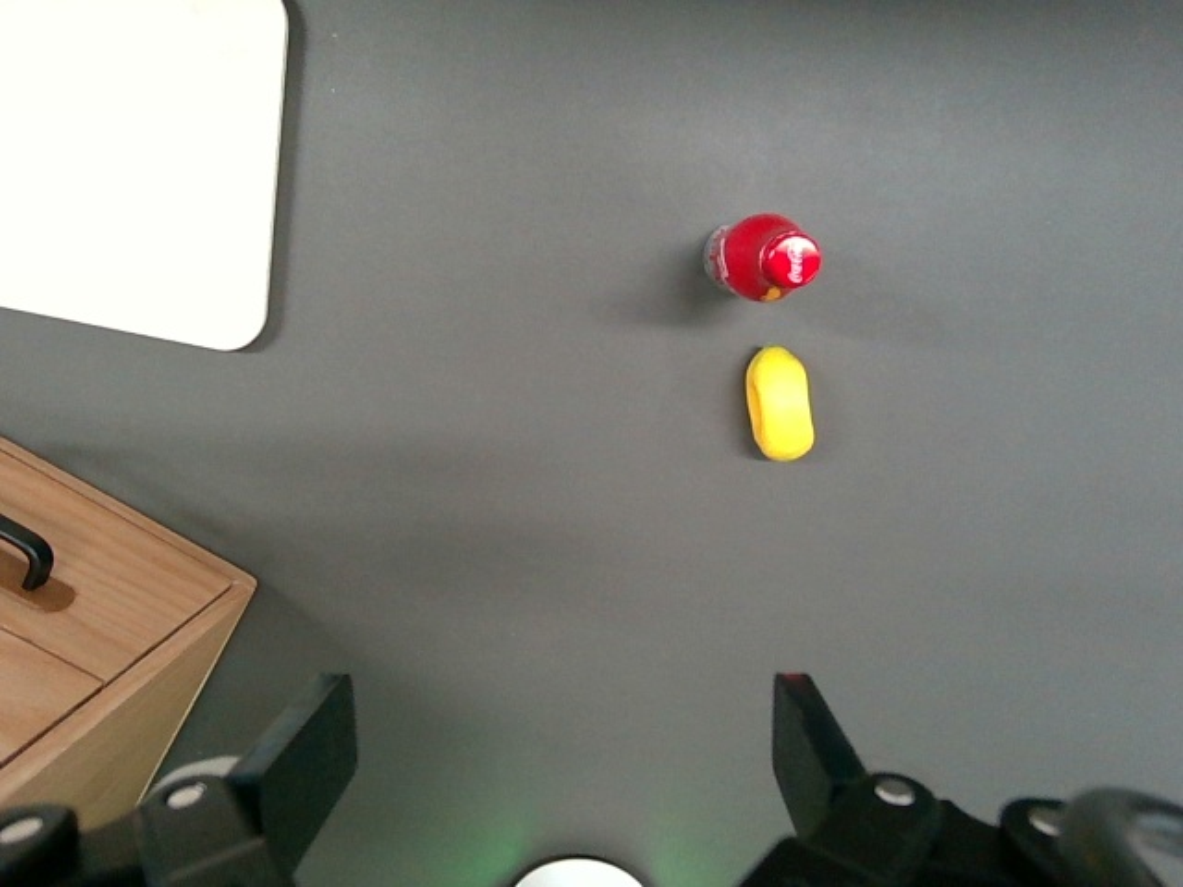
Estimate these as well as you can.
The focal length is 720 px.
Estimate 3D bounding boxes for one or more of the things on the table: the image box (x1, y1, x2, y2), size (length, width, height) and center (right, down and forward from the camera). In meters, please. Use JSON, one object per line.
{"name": "red bottle", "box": [704, 214, 823, 301], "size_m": [0.044, 0.041, 0.179], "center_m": [0.092, -0.115, 0.437]}
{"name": "yellow mango", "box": [747, 346, 815, 462], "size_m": [0.080, 0.040, 0.048], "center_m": [0.137, -0.030, 0.526]}

